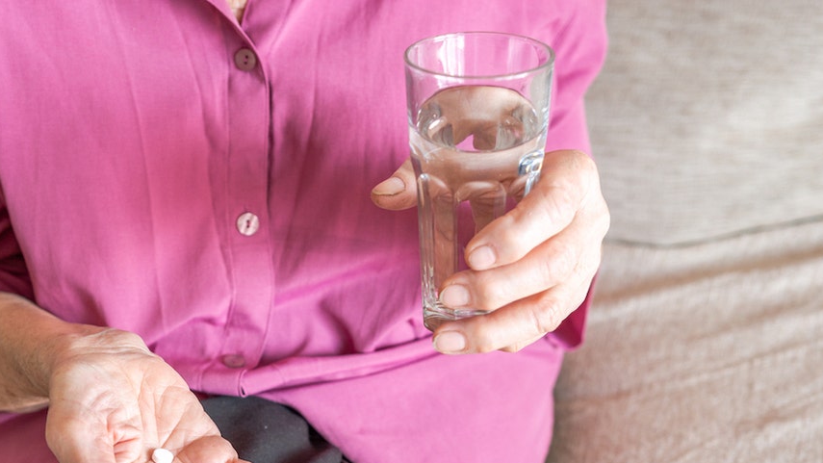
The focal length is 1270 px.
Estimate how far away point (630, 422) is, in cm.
88.6
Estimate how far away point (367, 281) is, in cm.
75.1
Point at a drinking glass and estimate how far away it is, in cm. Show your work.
Location: (472, 141)
Opposite edges: (433, 328), (493, 33)
Apparent size = sqrt((493 - 433)^2 + (328 - 33)^2) = 301 px
Actual size: about 14.5 cm
Depth = focal length * actual size / apparent size = 1270 * 14.5 / 301 = 61.2 cm
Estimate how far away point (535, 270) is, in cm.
60.2
